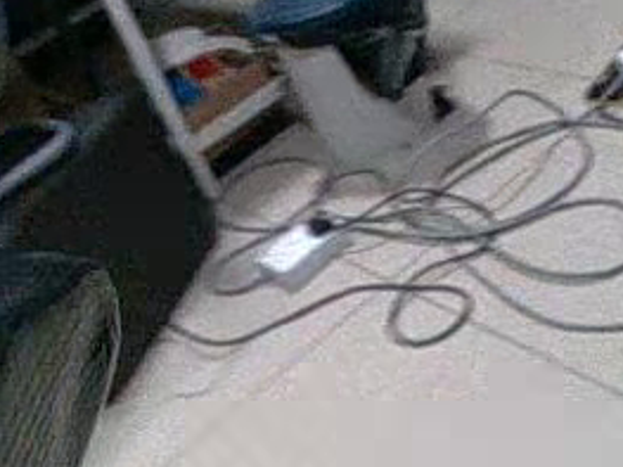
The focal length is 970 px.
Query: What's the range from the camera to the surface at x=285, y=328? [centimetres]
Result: approx. 137.9 centimetres
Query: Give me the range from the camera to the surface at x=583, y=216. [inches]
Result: approx. 52.2 inches
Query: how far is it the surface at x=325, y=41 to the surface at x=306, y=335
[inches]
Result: approx. 18.0 inches
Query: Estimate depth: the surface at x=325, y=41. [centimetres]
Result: approx. 148.9 centimetres
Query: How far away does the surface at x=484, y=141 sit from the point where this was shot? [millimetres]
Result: approx. 1574 millimetres
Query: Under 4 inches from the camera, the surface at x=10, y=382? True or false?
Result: true
